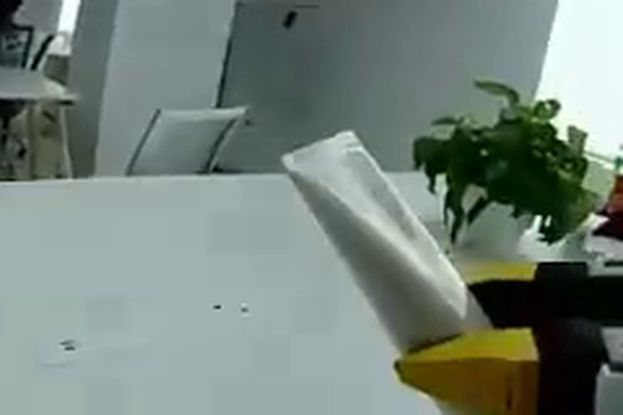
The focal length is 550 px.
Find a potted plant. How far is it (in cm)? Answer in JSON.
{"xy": [512, 172], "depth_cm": 101.0}
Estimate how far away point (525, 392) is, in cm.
15.7
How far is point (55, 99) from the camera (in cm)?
203.7
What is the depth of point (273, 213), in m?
1.053
